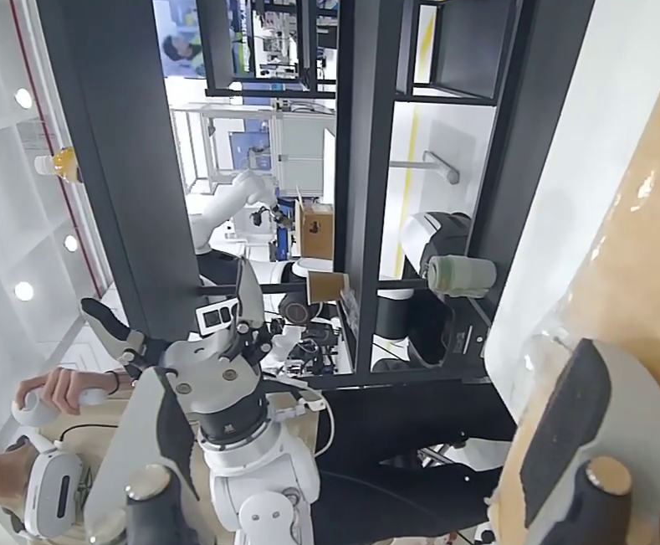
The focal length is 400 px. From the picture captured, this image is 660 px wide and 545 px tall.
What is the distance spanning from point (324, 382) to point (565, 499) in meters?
0.65

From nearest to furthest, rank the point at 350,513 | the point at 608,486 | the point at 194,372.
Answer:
the point at 608,486 < the point at 194,372 < the point at 350,513

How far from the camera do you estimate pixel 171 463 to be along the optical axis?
84mm

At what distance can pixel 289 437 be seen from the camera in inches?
15.23

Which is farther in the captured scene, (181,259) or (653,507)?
(181,259)

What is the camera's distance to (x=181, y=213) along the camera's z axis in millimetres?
742

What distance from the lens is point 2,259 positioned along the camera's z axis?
4.50 meters

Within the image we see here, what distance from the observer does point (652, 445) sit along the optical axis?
0.07 meters

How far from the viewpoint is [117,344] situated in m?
0.32

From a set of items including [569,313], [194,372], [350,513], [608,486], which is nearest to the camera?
[608,486]

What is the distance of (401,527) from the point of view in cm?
68.9

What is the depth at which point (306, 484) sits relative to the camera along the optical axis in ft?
1.25

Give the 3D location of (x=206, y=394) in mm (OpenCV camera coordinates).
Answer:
(-99, 100, 334)

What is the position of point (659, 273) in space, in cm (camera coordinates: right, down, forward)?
(8.2, 0.0, 8.9)

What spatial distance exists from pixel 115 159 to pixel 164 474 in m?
0.51

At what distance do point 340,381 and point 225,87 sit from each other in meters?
1.01

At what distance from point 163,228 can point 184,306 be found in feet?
0.50

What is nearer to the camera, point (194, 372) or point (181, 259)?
point (194, 372)

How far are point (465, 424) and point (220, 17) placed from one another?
1.34 m

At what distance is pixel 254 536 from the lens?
1.183ft

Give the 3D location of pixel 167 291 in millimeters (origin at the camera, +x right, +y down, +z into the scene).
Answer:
(-242, 33, 648)

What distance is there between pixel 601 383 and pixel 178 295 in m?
0.70

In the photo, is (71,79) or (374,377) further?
(374,377)
